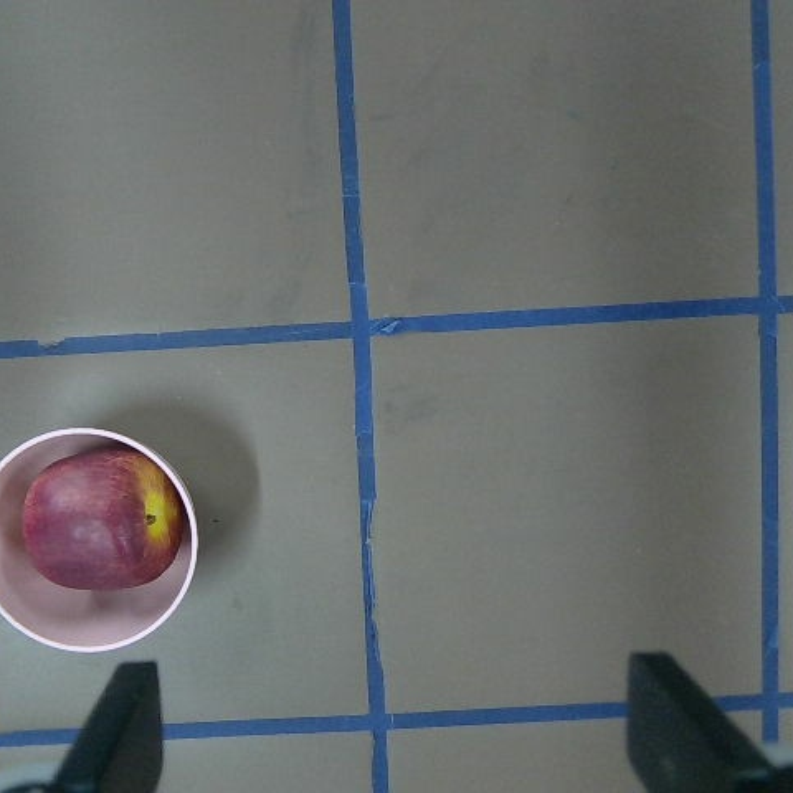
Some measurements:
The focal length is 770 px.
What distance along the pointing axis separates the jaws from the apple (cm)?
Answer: 22.0 cm.
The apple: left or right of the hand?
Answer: Left.
